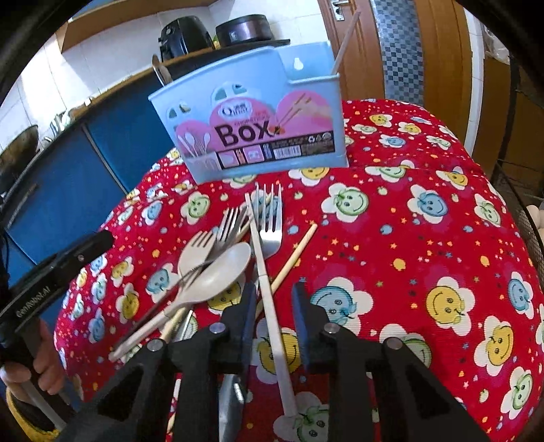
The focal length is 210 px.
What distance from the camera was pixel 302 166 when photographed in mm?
205

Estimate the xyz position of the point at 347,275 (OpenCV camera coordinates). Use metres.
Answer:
(0.048, 0.025, 0.127)

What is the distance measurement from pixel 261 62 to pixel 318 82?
5.0cm

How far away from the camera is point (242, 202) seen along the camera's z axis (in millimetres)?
195

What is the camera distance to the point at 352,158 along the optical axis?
224 millimetres

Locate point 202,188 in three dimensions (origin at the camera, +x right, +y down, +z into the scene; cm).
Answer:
(-7.9, -5.4, 22.3)

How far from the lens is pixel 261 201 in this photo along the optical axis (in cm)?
19.1

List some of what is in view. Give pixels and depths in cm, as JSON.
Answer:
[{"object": "beige spoon", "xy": [221, 272], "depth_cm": 13.7}, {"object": "long white stick", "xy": [269, 306], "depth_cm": 12.0}, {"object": "beige fork", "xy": [194, 248], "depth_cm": 17.1}, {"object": "wooden chopstick", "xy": [296, 252], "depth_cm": 14.8}, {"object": "light blue utensil box", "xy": [252, 122], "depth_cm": 17.1}]

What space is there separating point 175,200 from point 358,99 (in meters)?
1.301

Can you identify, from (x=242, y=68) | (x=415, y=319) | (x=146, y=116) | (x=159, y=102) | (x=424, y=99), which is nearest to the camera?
(x=415, y=319)

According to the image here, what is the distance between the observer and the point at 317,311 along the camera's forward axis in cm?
8.9

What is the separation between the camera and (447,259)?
10.5cm

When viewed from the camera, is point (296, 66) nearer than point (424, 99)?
Yes

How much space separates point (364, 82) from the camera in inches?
35.54

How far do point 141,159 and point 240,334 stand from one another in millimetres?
682

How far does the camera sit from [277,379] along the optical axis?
0.293ft

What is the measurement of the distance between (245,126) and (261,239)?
10.7 cm

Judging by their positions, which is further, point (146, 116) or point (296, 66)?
point (146, 116)
